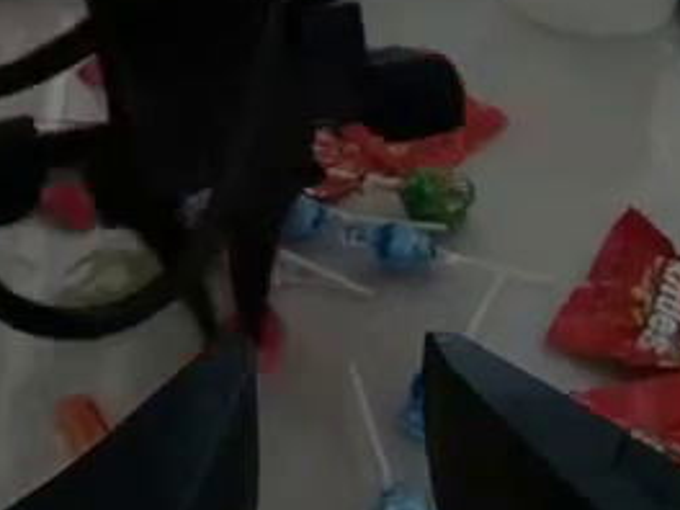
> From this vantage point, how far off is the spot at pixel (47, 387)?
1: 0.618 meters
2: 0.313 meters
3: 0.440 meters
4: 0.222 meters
2
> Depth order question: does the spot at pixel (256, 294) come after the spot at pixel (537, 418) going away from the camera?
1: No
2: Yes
2
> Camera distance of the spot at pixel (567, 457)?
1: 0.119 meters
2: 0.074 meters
2
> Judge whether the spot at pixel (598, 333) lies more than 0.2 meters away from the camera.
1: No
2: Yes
2
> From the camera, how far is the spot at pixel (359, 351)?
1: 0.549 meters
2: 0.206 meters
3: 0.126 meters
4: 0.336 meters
4
